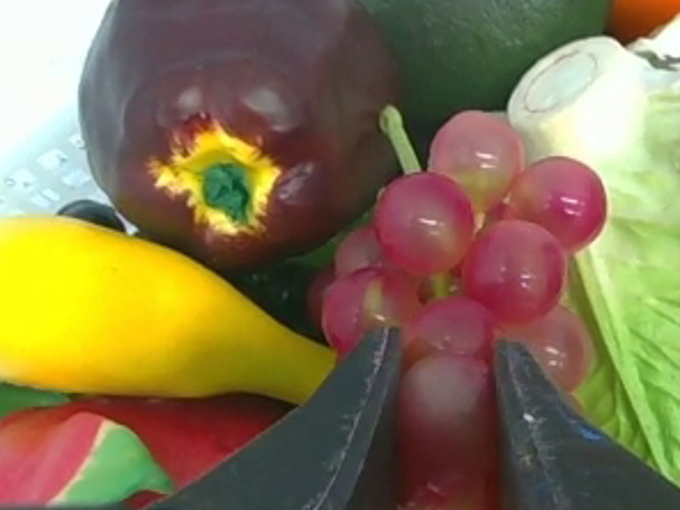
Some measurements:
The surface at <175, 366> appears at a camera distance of eighteen centimetres.
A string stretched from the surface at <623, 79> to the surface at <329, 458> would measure thirteen centimetres.
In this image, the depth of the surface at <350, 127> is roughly nineteen centimetres.
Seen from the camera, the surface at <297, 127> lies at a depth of eighteen centimetres.
